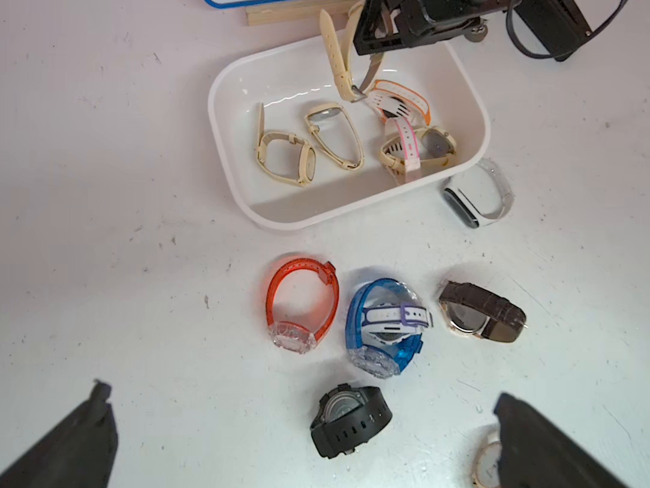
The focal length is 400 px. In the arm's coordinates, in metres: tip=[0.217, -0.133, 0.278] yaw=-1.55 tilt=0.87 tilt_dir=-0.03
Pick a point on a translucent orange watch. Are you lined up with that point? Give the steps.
Translucent orange watch: at (301, 302)
Spot straight below the gripper: (279, 389)
Gap right in the picture ≈ 0.019 m
Gap up in the picture ≈ 0.068 m
Picture right, in the arm's axes = (cos(yaw), sin(yaw)) = (cos(-1.55), sin(-1.55)) = (0.021, -1.000)
Picture up, in the arm's axes = (-sin(yaw), cos(yaw)) = (1.000, 0.021)
Move = gap right * picture right + gap up * picture up = 0.019 * (0.021, -1.000) + 0.068 * (1.000, 0.021) = (0.068, -0.018) m
New position = tip + move = (0.217, -0.133) + (0.068, -0.018) = (0.285, -0.151) m
Length of the move = sqrt(0.068^2 + (-0.018)^2) = 0.070 m
Lined up (within 0.02 m)? 0.070 >= 0.02, so no
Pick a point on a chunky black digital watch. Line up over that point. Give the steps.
Chunky black digital watch: at (348, 418)
Spot straight below the gripper: (279, 389)
Gap right in the picture ≈ 0.048 m
Gap up in the picture ≈ -0.016 m
Picture right, in the arm's axes = (cos(yaw), sin(yaw)) = (cos(-1.55), sin(-1.55)) = (0.021, -1.000)
Picture up, in the arm's axes = (-sin(yaw), cos(yaw)) = (1.000, 0.021)
Move = gap right * picture right + gap up * picture up = 0.048 * (0.021, -1.000) + (-0.016) * (1.000, 0.021) = (-0.015, -0.048) m
New position = tip + move = (0.217, -0.133) + (-0.015, -0.048) = (0.202, -0.181) m
Length of the move = sqrt((-0.015)^2 + (-0.048)^2) = 0.050 m
Already lined up (within 0.02 m)? 0.050 >= 0.02, so no
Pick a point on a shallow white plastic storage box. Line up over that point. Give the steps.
Shallow white plastic storage box: at (226, 140)
Spot straight below the gripper: (279, 389)
Gap right in the picture ≈ -0.055 m
Gap up in the picture ≈ 0.203 m
Picture right, in the arm's axes = (cos(yaw), sin(yaw)) = (cos(-1.55), sin(-1.55)) = (0.021, -1.000)
Picture up, in the arm's axes = (-sin(yaw), cos(yaw)) = (1.000, 0.021)
Move = gap right * picture right + gap up * picture up = -0.055 * (0.021, -1.000) + 0.203 * (1.000, 0.021) = (0.202, 0.059) m
New position = tip + move = (0.217, -0.133) + (0.202, 0.059) = (0.419, -0.074) m
Length of the move = sqrt(0.202^2 + 0.059^2) = 0.210 m
Already lined up (within 0.02 m)? 0.210 >= 0.02, so no
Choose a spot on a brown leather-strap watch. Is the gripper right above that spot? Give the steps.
Brown leather-strap watch: at (480, 319)
Spot straight below the gripper: (279, 389)
Gap right in the picture ≈ 0.173 m
Gap up in the picture ≈ 0.052 m
Picture right, in the arm's axes = (cos(yaw), sin(yaw)) = (cos(-1.55), sin(-1.55)) = (0.021, -1.000)
Picture up, in the arm's axes = (-sin(yaw), cos(yaw)) = (1.000, 0.021)
Move = gap right * picture right + gap up * picture up = 0.173 * (0.021, -1.000) + 0.052 * (1.000, 0.021) = (0.056, -0.172) m
New position = tip + move = (0.217, -0.133) + (0.056, -0.172) = (0.273, -0.305) m
Length of the move = sqrt(0.056^2 + (-0.172)^2) = 0.181 m
Lined up (within 0.02 m)? 0.181 >= 0.02, so no
